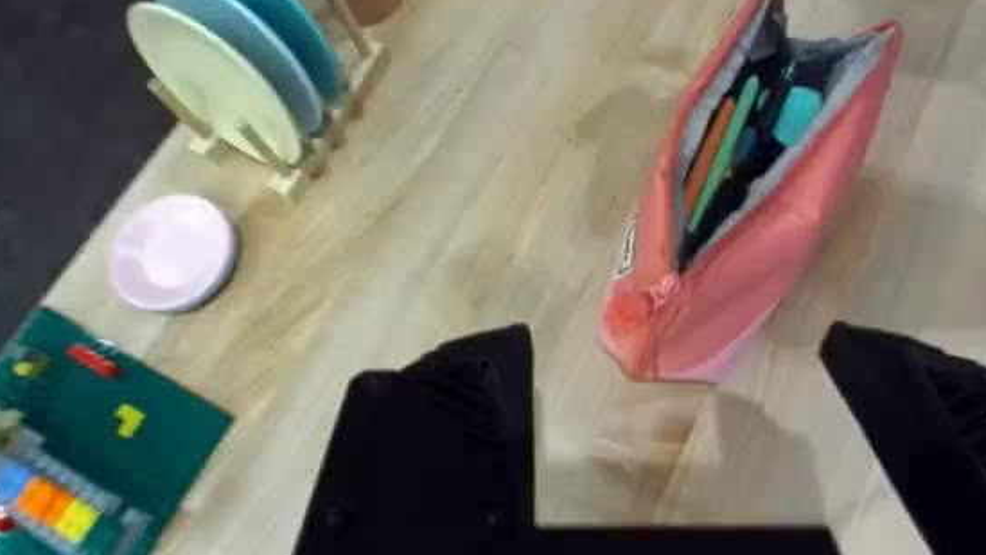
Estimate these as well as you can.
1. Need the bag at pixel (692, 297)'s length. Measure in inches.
Maybe 8.6 in.
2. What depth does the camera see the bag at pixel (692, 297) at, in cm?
It's 30.3 cm away.
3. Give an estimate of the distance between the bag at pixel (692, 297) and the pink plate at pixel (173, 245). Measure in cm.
Just about 33.1 cm.
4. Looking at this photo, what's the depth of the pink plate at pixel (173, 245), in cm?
Roughly 42.3 cm.
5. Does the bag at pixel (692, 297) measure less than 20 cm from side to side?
yes
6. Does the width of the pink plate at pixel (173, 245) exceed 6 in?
no
